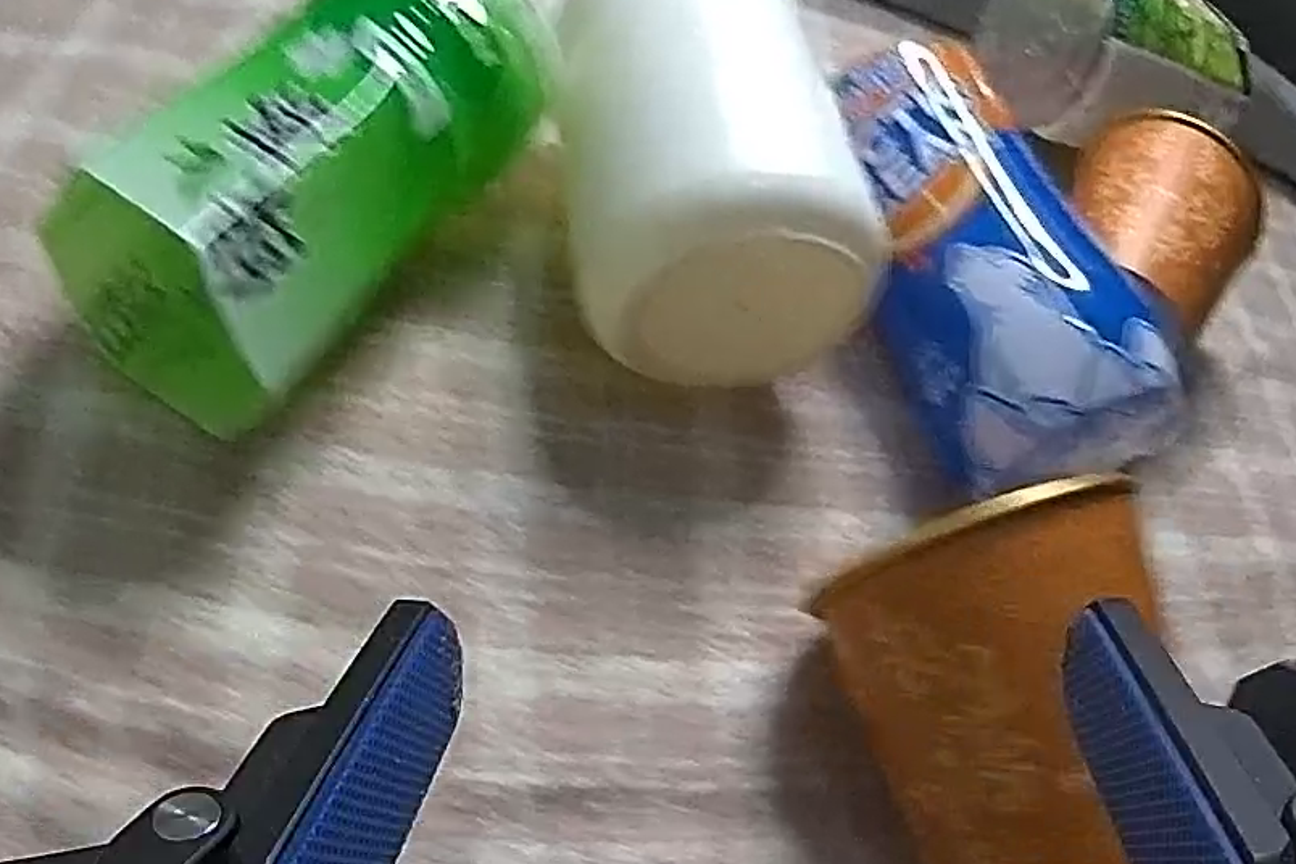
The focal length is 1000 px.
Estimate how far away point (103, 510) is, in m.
0.162
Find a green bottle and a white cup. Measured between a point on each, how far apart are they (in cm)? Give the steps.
Green bottle: pixel (218, 244), depth ≈ 14.5 cm
White cup: pixel (727, 236), depth ≈ 20.1 cm
Offset across the image ≈ 8.2 cm
Depth offset = 20.1 − 14.5 = 5.6 cm
Distance = √(offset across the image² + depth offset²) = √(8.2² + 5.6²) = 9.9 cm
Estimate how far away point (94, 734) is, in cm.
13.7
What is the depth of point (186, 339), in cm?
15.8
